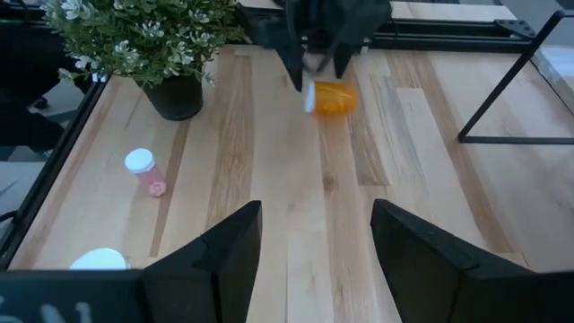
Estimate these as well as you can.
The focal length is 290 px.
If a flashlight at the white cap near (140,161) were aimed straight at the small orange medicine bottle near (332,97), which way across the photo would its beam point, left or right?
Right.
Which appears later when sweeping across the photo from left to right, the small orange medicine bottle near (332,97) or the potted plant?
The small orange medicine bottle.
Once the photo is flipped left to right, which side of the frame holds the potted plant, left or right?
Right.
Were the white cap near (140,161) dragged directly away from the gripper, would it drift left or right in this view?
Left.
